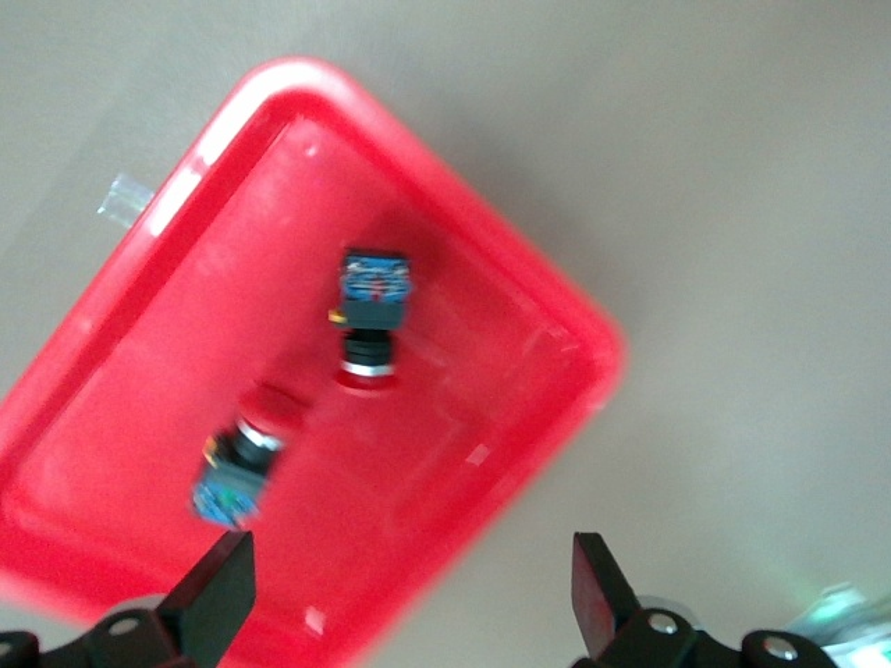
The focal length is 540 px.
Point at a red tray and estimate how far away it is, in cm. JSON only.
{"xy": [279, 224], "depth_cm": 28.6}
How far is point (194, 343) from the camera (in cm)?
29.8
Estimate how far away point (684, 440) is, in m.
0.40
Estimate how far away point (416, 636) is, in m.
0.41
